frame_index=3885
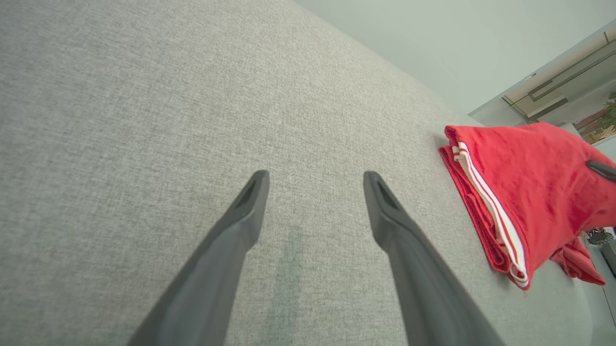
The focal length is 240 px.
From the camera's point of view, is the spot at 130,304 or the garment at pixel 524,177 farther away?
the garment at pixel 524,177

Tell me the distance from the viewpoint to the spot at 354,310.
roughly 14.2 centimetres

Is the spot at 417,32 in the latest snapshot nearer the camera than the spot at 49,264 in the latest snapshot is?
no

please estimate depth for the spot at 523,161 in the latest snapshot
roughly 27.0 centimetres

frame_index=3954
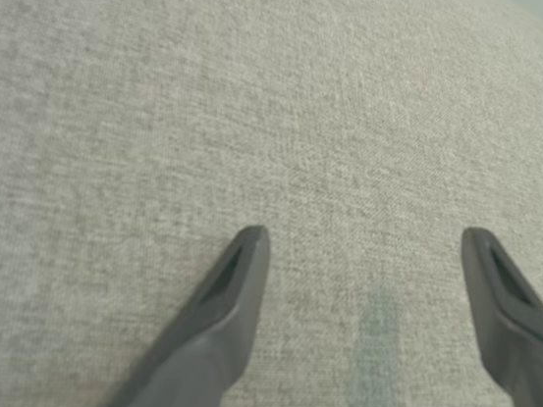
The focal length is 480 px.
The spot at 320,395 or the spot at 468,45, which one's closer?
the spot at 320,395

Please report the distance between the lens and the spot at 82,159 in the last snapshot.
roughly 9.9 centimetres

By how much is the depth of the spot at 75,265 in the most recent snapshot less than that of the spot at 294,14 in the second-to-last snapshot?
18.0 centimetres

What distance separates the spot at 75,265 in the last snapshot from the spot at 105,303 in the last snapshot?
roughly 0.9 centimetres

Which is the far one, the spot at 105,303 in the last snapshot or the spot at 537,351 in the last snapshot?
the spot at 105,303 in the last snapshot

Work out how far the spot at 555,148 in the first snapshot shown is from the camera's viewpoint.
roughly 28.8 centimetres

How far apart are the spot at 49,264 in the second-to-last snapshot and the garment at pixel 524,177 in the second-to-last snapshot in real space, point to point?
roughly 39.4 centimetres

